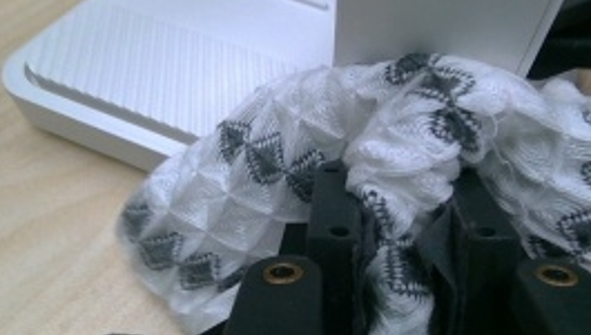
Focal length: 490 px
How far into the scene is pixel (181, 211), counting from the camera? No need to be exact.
10 centimetres

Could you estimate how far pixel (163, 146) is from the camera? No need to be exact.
14 centimetres

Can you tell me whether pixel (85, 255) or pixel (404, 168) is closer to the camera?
pixel (404, 168)

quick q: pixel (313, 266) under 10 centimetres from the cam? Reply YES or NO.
YES

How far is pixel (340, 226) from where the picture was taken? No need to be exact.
8 centimetres

